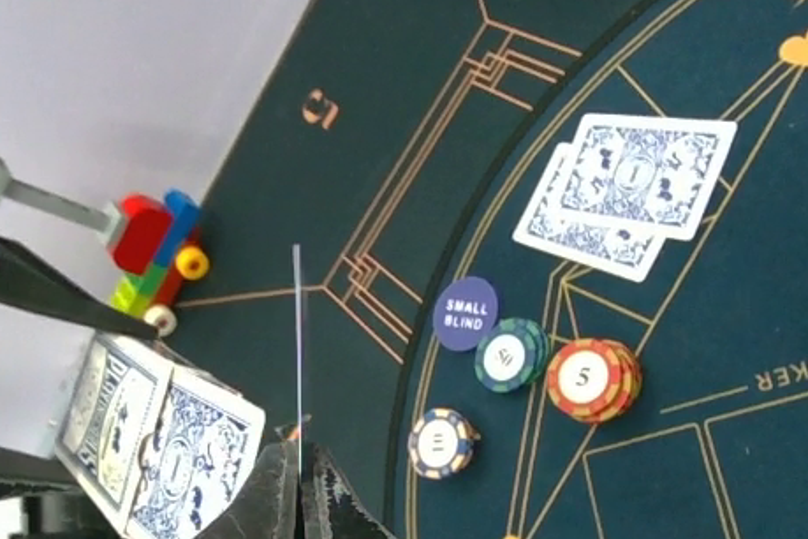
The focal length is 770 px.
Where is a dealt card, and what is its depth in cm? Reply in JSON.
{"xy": [648, 159], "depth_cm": 41.1}
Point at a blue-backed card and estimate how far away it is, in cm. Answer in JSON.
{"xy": [198, 455], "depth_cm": 24.6}
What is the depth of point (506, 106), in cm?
49.4
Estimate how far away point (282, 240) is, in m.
0.637
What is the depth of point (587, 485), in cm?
39.8
